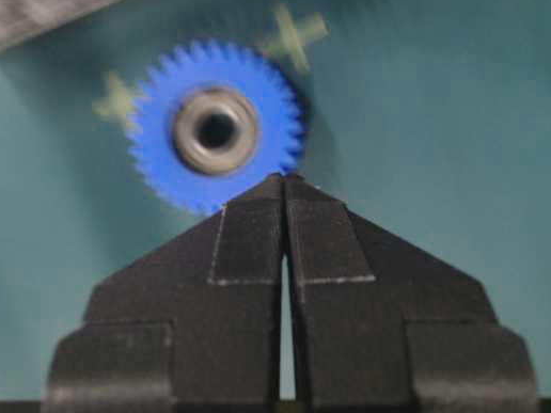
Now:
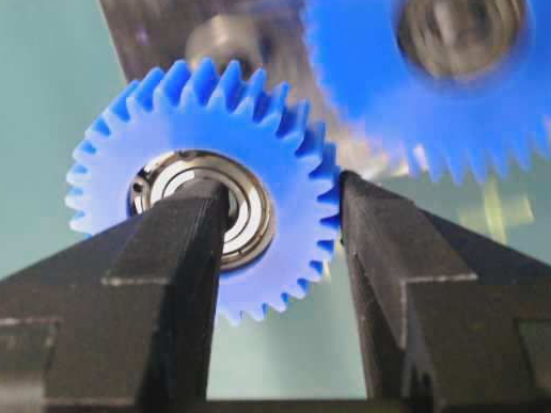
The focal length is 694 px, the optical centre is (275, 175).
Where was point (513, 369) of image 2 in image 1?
on the gripper
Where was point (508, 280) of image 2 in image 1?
on the gripper
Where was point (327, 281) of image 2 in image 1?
hidden
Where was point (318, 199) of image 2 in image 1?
moved
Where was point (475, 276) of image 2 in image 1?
on the gripper
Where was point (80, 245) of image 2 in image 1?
on the gripper
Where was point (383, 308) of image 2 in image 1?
on the gripper
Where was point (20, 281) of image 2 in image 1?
on the gripper
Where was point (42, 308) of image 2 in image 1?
on the gripper
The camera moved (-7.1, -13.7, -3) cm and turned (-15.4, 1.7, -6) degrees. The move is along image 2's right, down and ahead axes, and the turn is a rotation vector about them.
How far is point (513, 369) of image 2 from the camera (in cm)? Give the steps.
In image 1: it moves with the camera, so can't triangulate
Depth by eye ≈ 7.7 cm
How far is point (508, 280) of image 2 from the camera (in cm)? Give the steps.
In image 1: it moves with the camera, so can't triangulate
Depth by eye ≈ 9.1 cm
